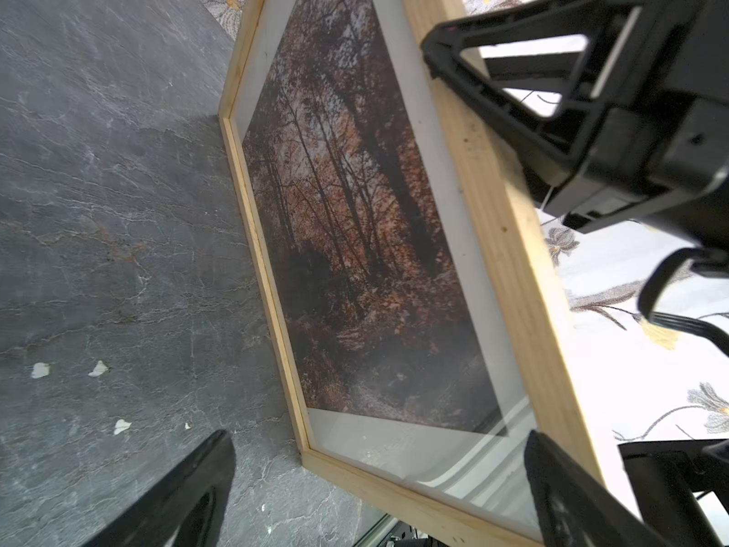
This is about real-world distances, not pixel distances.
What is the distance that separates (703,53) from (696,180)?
36 millimetres

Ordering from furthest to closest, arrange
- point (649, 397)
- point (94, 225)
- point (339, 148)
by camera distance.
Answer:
1. point (649, 397)
2. point (94, 225)
3. point (339, 148)

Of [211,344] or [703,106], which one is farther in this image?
[211,344]

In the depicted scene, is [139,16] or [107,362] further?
[139,16]

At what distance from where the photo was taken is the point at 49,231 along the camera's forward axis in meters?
0.221

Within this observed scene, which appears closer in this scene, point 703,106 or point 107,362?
point 703,106

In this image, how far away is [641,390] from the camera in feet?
1.990

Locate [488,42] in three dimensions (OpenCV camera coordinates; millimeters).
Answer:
(52, -90, 123)

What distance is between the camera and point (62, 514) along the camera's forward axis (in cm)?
19.1

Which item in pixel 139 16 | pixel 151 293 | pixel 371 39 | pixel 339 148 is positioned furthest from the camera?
pixel 139 16

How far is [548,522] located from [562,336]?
0.063 metres

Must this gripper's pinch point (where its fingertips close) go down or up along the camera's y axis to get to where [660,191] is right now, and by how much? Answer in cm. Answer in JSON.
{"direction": "up", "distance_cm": 7.2}

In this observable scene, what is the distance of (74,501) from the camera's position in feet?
0.648

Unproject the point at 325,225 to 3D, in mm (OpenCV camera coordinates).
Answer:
(-30, -36, 248)

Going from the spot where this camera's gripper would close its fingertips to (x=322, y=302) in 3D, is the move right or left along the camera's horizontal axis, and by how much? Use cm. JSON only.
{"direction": "left", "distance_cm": 4.0}

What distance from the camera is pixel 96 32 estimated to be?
28.9 cm

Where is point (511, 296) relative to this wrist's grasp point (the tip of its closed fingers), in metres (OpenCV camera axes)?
(0.060, -0.041, 0.036)

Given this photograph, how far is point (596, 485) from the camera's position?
6.6cm

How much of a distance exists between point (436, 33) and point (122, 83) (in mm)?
314

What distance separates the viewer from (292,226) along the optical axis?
0.295m

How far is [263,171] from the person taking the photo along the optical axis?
0.335 meters

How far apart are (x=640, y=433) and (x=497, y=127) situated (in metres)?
0.785

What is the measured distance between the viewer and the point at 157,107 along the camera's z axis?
324 mm

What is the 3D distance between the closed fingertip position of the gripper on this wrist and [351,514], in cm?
42.8

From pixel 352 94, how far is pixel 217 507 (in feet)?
0.672

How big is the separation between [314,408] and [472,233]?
0.798 ft

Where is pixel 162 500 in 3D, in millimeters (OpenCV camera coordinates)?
(-45, 48, 72)
